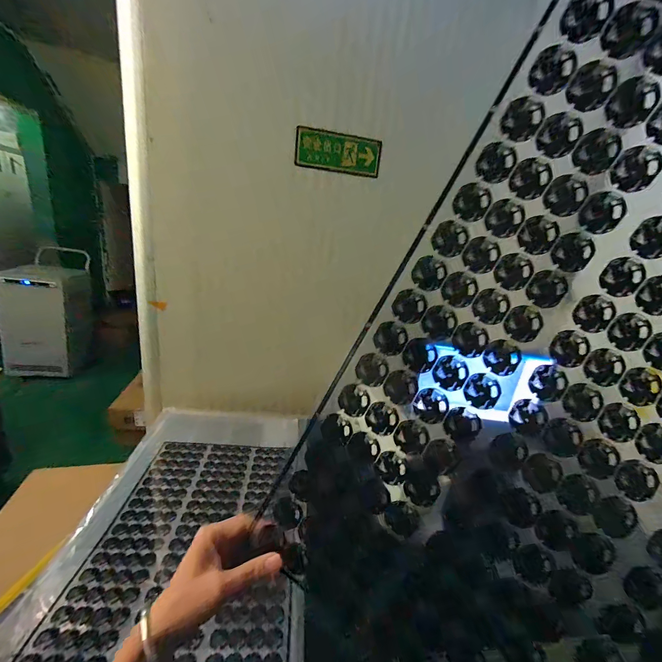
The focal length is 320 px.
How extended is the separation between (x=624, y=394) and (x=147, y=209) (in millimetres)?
1211

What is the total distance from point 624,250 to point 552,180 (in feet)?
0.26

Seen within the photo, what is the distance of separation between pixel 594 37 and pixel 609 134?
0.214ft

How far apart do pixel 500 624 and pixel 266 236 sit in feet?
3.77

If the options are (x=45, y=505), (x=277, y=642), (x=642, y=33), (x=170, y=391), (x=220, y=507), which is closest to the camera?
(x=642, y=33)

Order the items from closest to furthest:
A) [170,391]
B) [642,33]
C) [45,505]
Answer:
1. [642,33]
2. [45,505]
3. [170,391]

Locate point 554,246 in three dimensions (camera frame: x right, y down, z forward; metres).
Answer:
(0.183, -0.069, 0.259)

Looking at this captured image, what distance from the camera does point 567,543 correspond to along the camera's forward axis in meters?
0.25

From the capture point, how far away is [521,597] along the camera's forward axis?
0.850ft

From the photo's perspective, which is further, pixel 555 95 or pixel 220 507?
pixel 220 507

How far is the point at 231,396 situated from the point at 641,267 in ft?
4.01

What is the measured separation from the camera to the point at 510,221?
0.865 feet

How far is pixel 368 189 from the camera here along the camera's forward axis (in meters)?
1.13

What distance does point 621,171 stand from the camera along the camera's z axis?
0.782 ft

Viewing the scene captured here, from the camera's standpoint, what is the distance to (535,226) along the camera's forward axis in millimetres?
260

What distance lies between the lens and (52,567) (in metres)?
0.64

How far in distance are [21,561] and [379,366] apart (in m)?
1.16

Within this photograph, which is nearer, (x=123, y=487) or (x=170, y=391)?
(x=123, y=487)

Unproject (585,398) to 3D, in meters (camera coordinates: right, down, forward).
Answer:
(0.210, 0.055, 0.261)

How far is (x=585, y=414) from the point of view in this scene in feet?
0.85

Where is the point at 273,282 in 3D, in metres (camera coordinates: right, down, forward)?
(-0.222, -0.187, 1.223)

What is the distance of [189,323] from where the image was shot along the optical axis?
1.17 m
